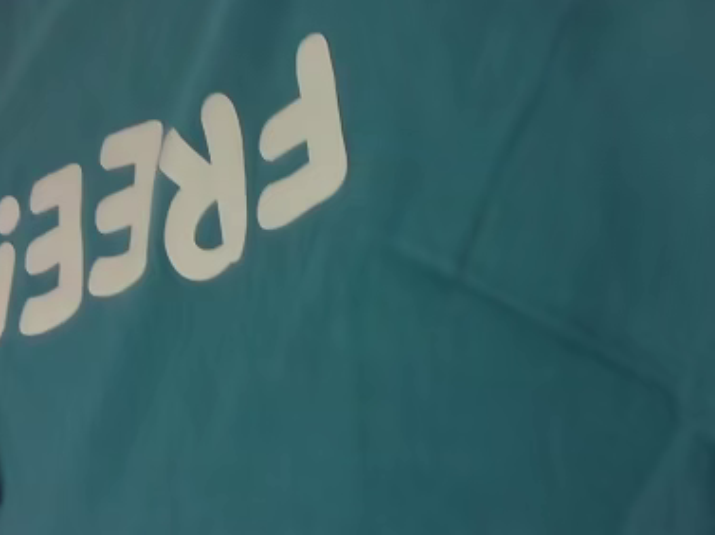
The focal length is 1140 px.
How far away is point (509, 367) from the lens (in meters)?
0.246

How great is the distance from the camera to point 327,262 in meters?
0.291

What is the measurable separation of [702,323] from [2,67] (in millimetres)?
296

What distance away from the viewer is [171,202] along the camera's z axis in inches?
13.45

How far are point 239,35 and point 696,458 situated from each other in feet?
0.605

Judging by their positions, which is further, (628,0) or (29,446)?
(29,446)

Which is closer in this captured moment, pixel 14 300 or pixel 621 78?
pixel 621 78

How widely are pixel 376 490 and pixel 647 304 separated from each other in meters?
0.079

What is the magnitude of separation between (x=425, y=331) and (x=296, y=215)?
0.188 ft

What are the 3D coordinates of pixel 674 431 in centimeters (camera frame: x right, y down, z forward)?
(6.0, 3.1, 21.8)

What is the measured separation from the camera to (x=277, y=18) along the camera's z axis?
32.2 cm

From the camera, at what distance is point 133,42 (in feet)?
1.214

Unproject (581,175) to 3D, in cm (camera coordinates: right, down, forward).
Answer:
(4.7, -1.9, 24.2)

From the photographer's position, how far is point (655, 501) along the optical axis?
0.218 metres

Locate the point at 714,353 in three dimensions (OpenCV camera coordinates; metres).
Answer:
(0.067, 0.016, 0.215)

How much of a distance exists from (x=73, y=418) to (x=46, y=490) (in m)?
0.024

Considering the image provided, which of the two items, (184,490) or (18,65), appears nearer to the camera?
(184,490)

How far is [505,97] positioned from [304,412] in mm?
92

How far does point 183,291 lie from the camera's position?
1.083 ft

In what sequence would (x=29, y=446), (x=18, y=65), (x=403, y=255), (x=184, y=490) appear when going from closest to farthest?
(x=403, y=255) → (x=184, y=490) → (x=29, y=446) → (x=18, y=65)

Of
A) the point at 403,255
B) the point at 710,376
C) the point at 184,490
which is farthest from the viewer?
the point at 184,490

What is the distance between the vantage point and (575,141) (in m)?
0.245

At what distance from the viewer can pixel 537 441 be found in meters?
0.238
